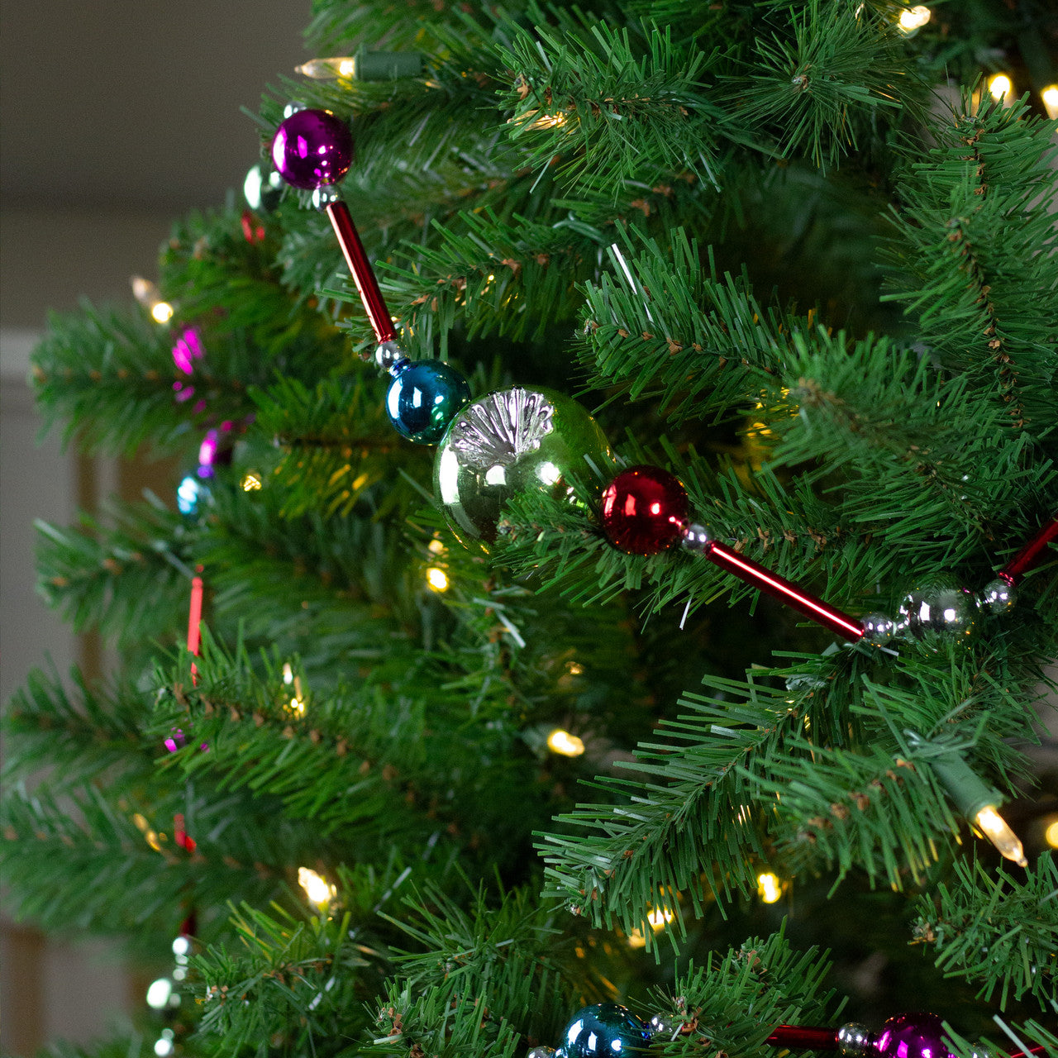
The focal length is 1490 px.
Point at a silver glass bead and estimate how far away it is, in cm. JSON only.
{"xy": [939, 612], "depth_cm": 45.5}
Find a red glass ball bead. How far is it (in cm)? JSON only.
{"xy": [643, 510], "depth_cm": 45.9}
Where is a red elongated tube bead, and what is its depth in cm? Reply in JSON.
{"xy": [782, 589], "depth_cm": 46.8}
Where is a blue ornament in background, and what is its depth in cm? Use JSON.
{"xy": [424, 399], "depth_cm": 52.5}
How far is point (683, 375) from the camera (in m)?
0.491
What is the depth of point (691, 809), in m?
0.470
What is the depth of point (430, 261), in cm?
54.0
